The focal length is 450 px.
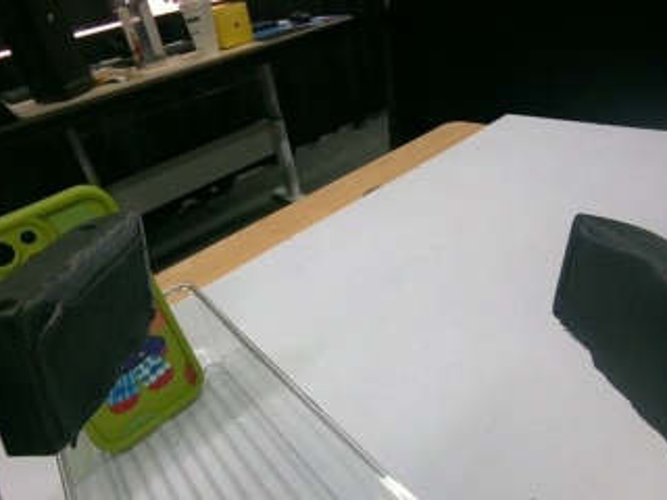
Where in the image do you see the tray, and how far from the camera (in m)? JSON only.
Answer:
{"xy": [297, 438], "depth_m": 0.266}

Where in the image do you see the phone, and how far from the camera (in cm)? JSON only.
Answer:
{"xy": [153, 378], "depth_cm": 27.7}

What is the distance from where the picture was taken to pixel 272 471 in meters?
0.249

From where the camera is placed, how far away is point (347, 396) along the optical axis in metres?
0.286

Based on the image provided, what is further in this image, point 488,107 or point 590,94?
point 488,107

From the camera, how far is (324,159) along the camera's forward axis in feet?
7.693

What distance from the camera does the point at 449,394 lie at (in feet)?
0.901

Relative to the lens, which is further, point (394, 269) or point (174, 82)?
point (174, 82)

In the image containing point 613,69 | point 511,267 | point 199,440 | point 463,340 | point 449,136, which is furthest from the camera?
point 613,69

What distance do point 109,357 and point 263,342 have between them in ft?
0.878

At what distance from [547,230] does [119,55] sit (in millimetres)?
1488

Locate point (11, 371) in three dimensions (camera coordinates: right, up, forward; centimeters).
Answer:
(-4.4, -1.7, 6.0)

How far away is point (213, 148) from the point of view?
1787mm

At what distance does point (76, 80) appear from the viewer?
1053 mm

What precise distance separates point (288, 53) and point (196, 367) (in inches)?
44.91

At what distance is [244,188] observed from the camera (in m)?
2.266

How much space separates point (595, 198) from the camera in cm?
43.3

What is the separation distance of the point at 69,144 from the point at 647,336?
162.9 centimetres

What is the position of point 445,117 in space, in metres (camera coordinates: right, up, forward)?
(0.341, 0.407, 1.399)
